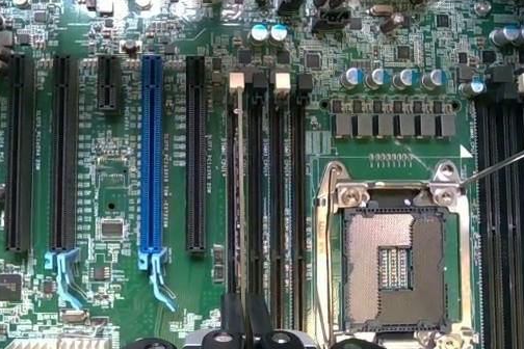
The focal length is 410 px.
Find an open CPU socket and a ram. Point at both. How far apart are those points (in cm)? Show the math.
Open CPU socket: at (396, 259), depth ≈ 19.7 cm
Ram: at (236, 181), depth ≈ 19.5 cm
Difference in the image plane ≈ 8.6 cm
Depth difference = 19.7 - 19.5 = 0.2 cm
Straight-line distance = sqrt(difference in the image plane^2 + depth difference^2) = sqrt(8.6^2 + 0.2^2) = 8.6 cm
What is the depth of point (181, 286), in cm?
19.3
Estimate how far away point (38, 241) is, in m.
0.191
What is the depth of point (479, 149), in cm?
20.2
